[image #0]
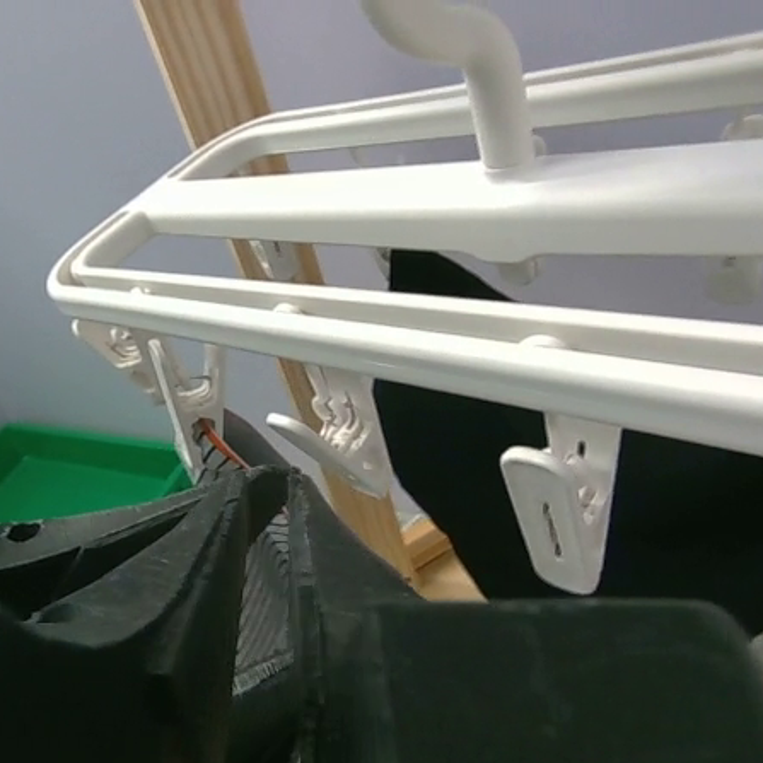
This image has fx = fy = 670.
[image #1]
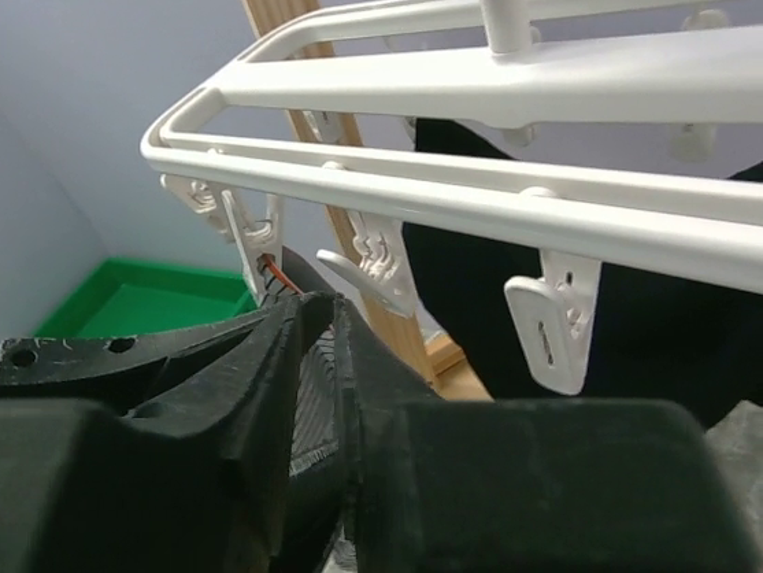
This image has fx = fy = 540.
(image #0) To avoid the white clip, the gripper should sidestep left.
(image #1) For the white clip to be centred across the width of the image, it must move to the left.
